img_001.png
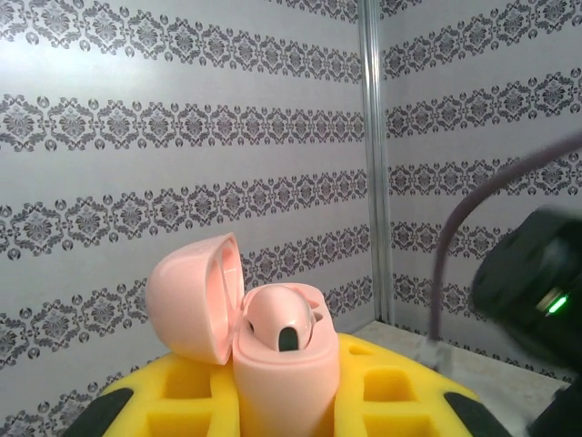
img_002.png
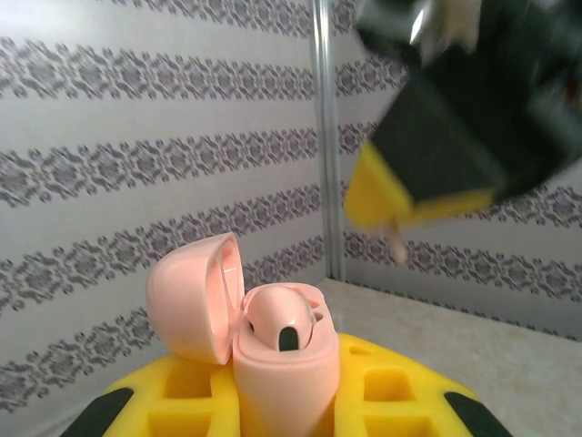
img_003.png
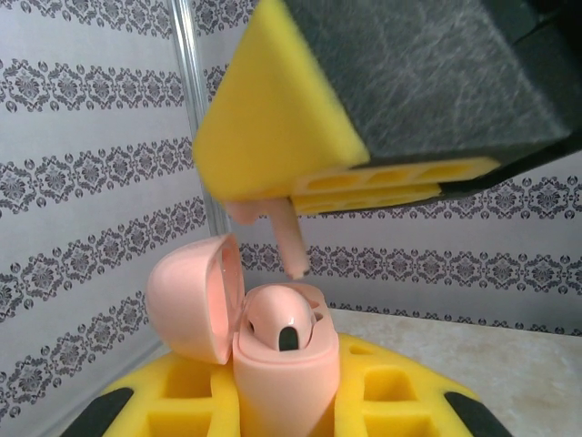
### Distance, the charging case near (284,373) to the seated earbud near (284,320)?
I'd say 1.0 centimeters.

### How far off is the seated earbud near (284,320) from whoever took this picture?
Looks like 6.6 centimeters.

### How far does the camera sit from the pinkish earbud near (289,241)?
I'd say 8.3 centimeters.

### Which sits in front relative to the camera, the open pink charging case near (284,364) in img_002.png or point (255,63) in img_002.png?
The closer one is the open pink charging case near (284,364) in img_002.png.

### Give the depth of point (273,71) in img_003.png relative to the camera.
Approximately 6.3 centimeters.

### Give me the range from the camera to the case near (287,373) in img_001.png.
About 5.8 centimeters from the camera.

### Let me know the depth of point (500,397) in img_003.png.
Around 45.6 centimeters.

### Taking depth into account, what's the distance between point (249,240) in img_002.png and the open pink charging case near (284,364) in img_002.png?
I get 69.8 centimeters.

